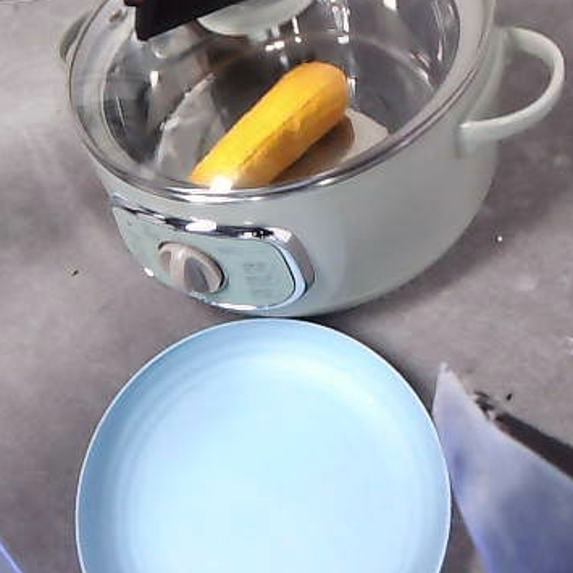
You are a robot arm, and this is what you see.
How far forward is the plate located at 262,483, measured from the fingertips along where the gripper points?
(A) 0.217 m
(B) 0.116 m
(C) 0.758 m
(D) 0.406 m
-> (A)
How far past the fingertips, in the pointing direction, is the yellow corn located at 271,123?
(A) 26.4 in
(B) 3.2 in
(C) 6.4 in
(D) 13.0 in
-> (D)
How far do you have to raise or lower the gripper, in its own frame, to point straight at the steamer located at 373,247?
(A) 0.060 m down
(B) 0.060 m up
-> (A)
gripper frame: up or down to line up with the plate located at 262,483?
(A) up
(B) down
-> (B)
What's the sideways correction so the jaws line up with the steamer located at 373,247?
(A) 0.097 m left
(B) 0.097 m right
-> (B)
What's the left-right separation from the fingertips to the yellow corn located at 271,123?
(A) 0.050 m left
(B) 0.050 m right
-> (B)
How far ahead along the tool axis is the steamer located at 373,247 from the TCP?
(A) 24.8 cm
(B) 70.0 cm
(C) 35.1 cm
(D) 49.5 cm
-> (A)
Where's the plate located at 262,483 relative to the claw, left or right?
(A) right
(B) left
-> (A)
